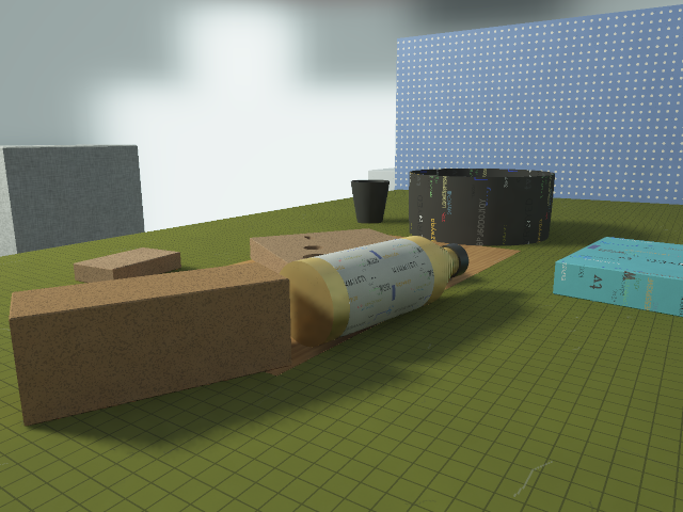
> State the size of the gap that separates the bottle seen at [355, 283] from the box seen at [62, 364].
Around 1.3 cm.
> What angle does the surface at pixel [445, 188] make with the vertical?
Around 0 deg.
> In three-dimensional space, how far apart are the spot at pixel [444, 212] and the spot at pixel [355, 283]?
Around 38.3 cm.
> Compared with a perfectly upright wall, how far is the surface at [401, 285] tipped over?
Around 9 deg.
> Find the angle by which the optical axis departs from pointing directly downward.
Around 78 deg.
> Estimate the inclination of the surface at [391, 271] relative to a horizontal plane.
Around 58 deg.
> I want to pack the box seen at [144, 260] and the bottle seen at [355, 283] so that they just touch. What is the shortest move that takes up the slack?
Around 21.2 cm.
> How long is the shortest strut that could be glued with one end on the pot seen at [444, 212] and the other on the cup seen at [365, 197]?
Around 5.7 cm.
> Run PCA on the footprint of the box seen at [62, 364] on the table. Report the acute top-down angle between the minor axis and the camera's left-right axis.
Around 60 deg.
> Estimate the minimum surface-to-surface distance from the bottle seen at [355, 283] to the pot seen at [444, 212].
Around 21.5 cm.
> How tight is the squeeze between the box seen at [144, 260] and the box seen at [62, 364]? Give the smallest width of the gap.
Around 19.7 cm.
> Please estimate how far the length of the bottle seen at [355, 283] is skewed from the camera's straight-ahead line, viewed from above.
Around 44 deg.
